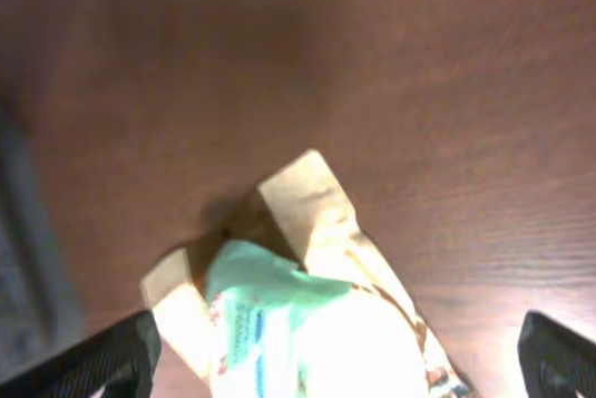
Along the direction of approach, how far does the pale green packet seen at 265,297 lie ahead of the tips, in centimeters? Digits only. 6.4
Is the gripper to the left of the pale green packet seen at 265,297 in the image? No
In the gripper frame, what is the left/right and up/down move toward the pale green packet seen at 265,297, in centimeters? left: 3.5, then down: 4.4
